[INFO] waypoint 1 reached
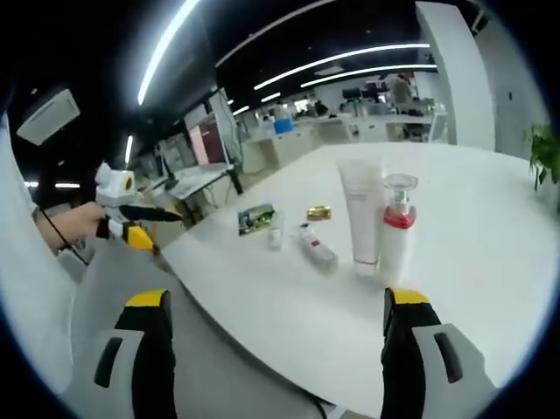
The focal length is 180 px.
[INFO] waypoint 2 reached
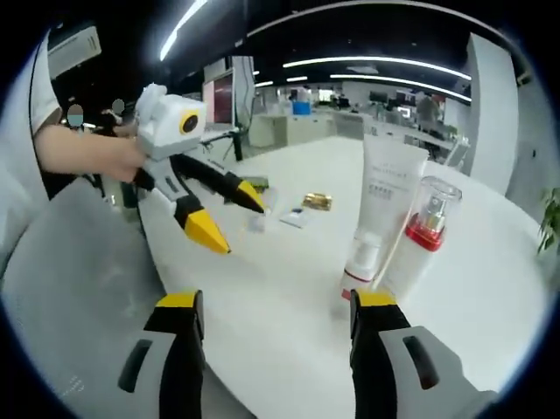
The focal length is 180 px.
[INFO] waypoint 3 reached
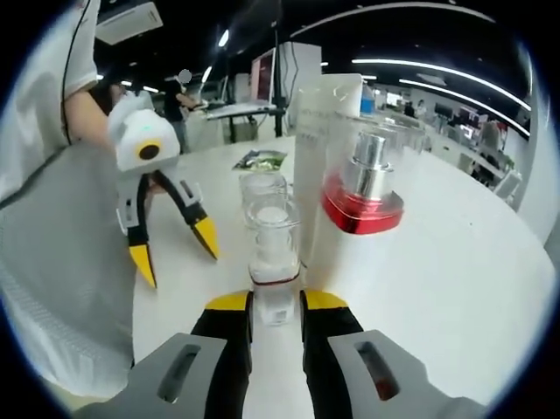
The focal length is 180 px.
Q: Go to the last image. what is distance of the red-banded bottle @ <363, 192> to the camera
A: Approx. 7 cm
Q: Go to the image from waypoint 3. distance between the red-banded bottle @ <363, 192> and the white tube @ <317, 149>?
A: Approx. 5 cm
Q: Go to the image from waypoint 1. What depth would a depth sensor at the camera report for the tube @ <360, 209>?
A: Approx. 22 cm
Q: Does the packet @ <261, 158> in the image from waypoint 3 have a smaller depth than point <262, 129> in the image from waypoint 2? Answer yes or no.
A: Yes
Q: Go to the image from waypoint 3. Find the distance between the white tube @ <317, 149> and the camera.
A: Approx. 11 cm
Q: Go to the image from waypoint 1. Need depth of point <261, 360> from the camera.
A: Approx. 19 cm
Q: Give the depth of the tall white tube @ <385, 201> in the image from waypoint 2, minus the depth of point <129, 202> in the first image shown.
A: -13 cm
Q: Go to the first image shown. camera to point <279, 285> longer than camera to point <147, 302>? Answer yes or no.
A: Yes
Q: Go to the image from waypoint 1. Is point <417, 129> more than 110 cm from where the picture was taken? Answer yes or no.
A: Yes
